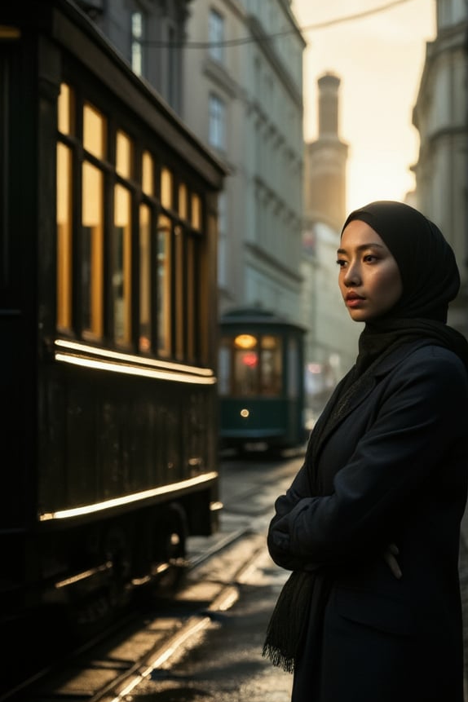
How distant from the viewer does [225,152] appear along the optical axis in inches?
1937

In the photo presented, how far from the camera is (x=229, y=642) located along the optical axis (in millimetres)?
8203

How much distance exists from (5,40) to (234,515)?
11.0 metres

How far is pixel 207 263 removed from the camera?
437 inches

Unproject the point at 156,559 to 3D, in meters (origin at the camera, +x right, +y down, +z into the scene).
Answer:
(-0.53, 1.44, 9.45)

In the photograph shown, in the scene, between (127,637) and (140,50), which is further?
(140,50)

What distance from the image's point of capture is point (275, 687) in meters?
6.90

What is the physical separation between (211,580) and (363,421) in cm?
860

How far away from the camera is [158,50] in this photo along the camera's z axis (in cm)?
3075

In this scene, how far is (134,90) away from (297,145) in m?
60.2

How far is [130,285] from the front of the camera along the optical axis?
865cm

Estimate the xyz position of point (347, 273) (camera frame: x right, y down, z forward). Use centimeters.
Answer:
(22, -15, 270)

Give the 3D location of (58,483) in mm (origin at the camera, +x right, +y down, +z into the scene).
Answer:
(-838, 630, 6563)

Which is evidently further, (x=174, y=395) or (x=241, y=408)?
(x=241, y=408)

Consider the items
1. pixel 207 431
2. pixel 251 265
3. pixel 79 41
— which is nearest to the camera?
pixel 79 41

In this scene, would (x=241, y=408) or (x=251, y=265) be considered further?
(x=251, y=265)

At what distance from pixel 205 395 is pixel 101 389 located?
11.2 ft

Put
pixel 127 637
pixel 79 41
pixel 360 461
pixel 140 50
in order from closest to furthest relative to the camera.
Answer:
pixel 360 461 < pixel 79 41 < pixel 127 637 < pixel 140 50

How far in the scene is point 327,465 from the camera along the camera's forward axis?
9.05ft

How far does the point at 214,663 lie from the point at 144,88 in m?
3.53

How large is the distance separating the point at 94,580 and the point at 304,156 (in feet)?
213

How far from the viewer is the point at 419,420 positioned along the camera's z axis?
2559 mm

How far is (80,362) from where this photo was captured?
7.04 m
